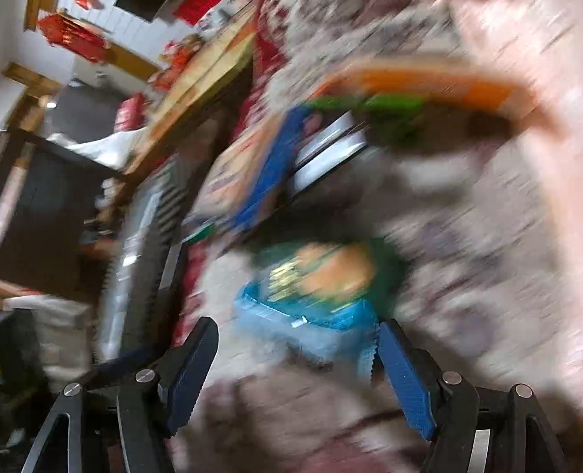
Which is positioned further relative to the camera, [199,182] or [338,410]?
[199,182]

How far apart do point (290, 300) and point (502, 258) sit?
11.5 centimetres

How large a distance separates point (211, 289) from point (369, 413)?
17.6 centimetres

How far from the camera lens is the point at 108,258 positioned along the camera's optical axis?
6.827ft

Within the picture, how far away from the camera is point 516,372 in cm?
7.8

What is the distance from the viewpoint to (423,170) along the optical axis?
0.470ft

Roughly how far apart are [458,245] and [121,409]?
0.145m

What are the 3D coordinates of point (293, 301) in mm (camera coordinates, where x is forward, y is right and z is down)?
(150, 1, 36)

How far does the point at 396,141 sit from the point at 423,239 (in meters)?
0.077

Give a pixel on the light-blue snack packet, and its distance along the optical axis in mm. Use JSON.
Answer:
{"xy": [312, 322], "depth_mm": 124}

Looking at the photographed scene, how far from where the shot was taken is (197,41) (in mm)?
1751

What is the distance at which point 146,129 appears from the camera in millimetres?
1252

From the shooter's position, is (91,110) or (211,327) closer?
(211,327)

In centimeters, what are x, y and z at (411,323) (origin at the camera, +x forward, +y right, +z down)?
(11.9, 5.9, 4.2)

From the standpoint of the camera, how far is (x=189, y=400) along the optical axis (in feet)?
0.245

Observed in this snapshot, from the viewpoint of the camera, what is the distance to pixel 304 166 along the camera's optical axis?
12.2 cm

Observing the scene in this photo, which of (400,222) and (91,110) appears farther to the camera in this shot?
(91,110)

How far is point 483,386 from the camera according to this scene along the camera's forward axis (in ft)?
0.279
